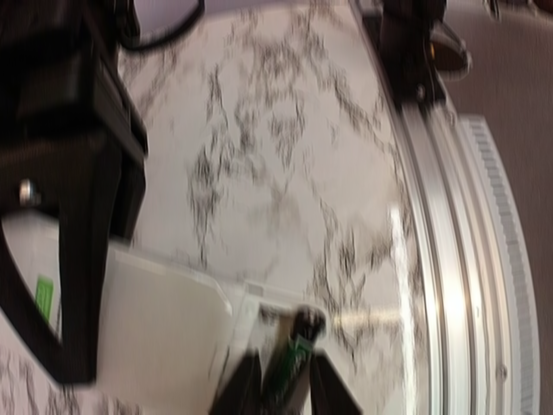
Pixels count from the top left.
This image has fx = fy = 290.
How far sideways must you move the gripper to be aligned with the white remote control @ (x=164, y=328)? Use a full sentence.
The side-to-side move that centers the gripper on the white remote control @ (x=164, y=328) is 1.5 inches to the left.
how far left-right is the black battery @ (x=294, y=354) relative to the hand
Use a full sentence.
I need to move sideways to line up with the black battery @ (x=294, y=354), and the move is 0.1 inches to the right.
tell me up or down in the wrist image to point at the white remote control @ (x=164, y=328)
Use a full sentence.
In the wrist camera frame, the gripper points at the white remote control @ (x=164, y=328) by going up.
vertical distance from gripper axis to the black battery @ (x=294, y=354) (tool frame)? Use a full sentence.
Measured in the wrist cam image, the black battery @ (x=294, y=354)'s vertical distance from the end effector's aim line is 0.4 inches up.
